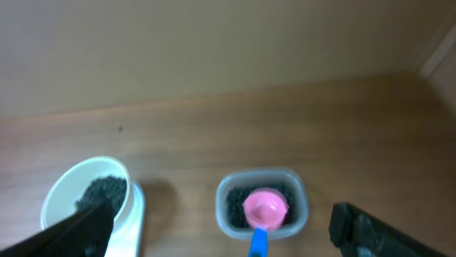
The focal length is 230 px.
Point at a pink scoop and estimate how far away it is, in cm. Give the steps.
Location: (265, 203)
Endpoints: (243, 204), (286, 212)
Span in the image = √((286 - 243)² + (212 - 204)²) = 44 px
Actual span ≈ 7.8 cm
Depth = focal length · actual span / span in the image = 230 · 7.8 / 44 = 40.8 cm
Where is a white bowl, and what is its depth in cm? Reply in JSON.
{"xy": [102, 166], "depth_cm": 49.4}
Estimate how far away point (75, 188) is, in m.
0.490
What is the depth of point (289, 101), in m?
0.636
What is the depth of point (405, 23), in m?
0.532
